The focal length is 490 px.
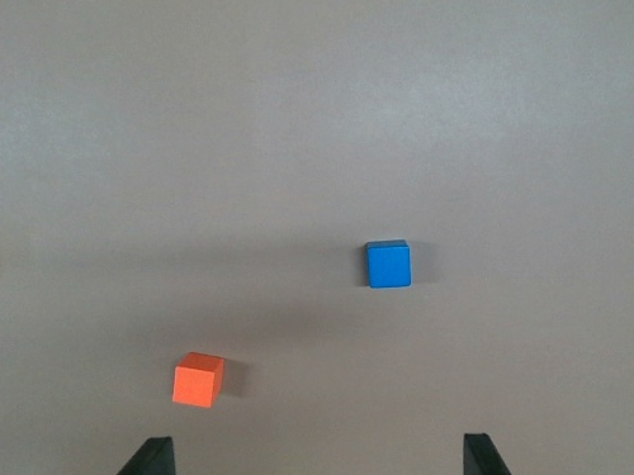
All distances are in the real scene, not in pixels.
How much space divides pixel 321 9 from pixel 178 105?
207 millimetres

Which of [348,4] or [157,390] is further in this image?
[157,390]

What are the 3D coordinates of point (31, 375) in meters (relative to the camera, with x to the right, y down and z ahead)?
(-0.395, 0.192, 0.693)

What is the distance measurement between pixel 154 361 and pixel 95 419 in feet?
0.42

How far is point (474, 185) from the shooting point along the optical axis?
59.9cm

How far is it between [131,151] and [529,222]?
19.89 inches

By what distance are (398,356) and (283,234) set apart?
22.1cm

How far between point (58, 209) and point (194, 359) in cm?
25.9

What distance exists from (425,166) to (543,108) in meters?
0.16

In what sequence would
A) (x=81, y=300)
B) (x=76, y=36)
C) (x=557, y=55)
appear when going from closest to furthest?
(x=557, y=55) < (x=76, y=36) < (x=81, y=300)

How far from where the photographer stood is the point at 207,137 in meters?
0.62

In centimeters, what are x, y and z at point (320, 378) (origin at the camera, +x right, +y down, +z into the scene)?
(0.5, 19.0, 65.5)

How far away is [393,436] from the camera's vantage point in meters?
0.66

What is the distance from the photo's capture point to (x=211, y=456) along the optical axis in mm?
687

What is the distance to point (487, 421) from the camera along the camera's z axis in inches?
25.27

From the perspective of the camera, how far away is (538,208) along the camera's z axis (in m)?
0.59

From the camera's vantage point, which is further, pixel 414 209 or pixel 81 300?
pixel 81 300

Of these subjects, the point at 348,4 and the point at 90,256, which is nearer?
the point at 348,4

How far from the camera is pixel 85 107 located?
0.63 metres

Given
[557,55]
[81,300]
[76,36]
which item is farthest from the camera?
[81,300]

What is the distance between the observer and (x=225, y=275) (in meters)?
0.65

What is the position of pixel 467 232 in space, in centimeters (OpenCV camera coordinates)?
(19.0, -0.6, 60.8)

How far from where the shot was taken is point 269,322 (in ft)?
2.13
